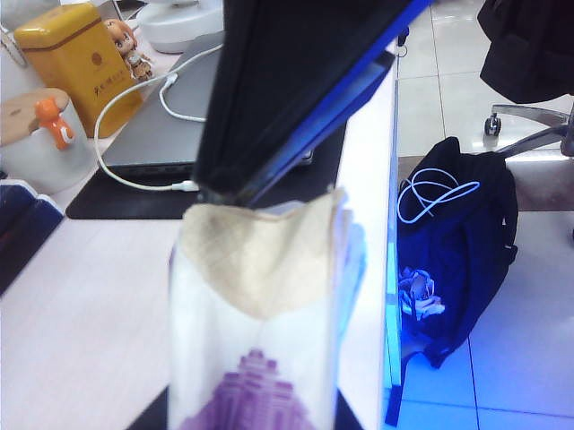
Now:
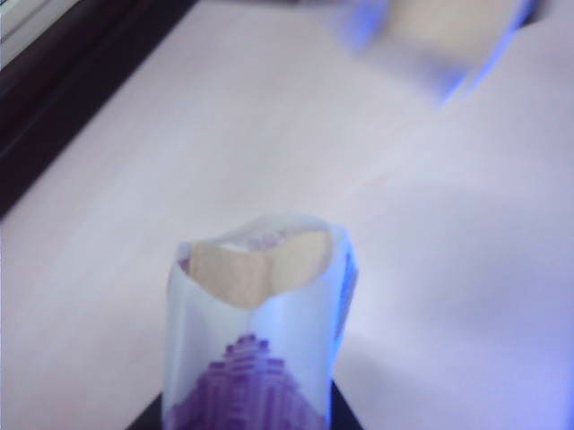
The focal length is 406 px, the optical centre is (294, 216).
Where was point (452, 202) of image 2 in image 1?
hidden
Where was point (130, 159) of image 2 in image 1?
out of view
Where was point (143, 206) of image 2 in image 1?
out of view
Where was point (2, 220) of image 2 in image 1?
out of view
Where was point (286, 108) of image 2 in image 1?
[118, 336]
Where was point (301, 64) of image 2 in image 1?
[133, 288]
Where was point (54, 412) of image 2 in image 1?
out of view
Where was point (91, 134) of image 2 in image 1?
out of view
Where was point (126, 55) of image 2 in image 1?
out of view
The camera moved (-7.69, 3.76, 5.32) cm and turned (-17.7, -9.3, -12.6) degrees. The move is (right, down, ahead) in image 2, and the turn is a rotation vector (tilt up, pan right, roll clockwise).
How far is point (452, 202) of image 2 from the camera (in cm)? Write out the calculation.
In image 1: hidden, so can't triangulate
Depth ≈ 20.7 cm
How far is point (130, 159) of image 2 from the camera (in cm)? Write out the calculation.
In image 1: out of view, so can't triangulate
Depth ≈ 26.9 cm
